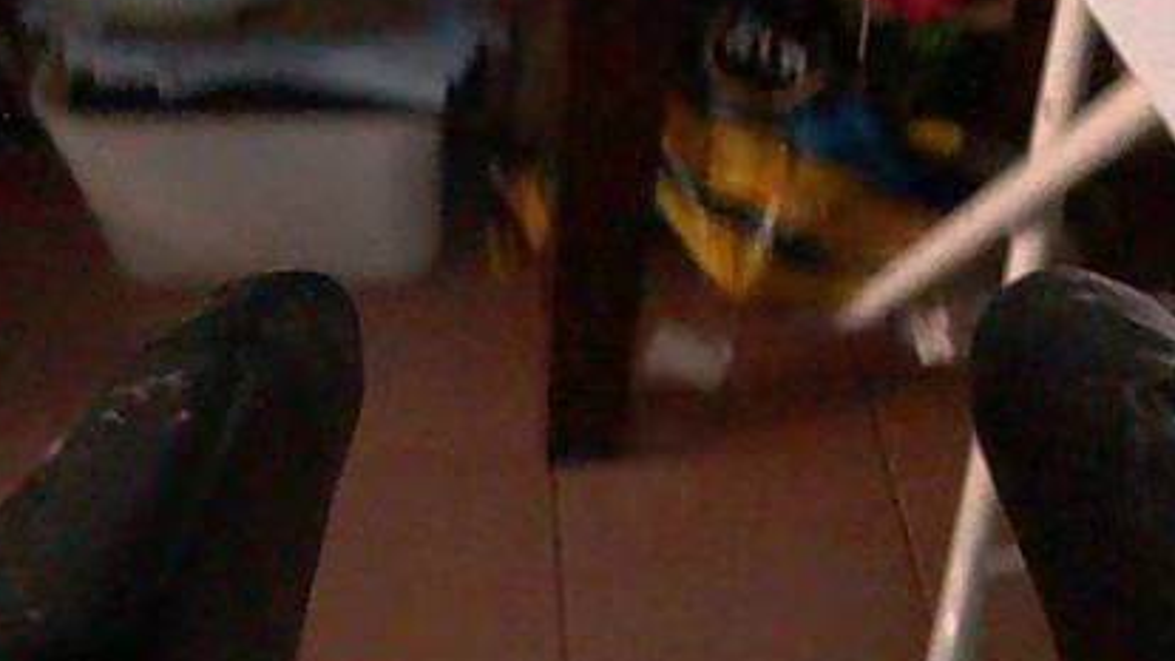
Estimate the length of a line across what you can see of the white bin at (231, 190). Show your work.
Physical size ≈ 28.8 cm
Opposite edges: (68, 166), (439, 221)
Apparent size = sqrt((439 - 68)^2 + (221 - 166)^2) = 375 px
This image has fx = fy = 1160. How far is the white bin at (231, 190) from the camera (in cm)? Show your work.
Depth = focal length * physical size / apparent size = 1160 * 28.8 / 375 = 89.1 cm
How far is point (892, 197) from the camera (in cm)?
86.8
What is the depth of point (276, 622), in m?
0.078
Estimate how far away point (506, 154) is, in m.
1.010
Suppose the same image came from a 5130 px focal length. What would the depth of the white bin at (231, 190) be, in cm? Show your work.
Depth = focal length * physical size / apparent size = 5130 * 28.8 / 375 = 394.0 cm
